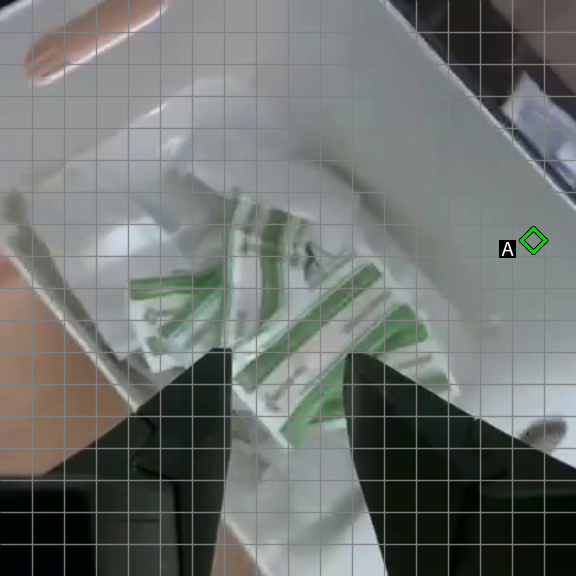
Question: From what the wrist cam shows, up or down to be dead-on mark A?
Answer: up

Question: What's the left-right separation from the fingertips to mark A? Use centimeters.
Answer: 8.4 cm right

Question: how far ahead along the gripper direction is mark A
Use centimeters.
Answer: 7.0 cm

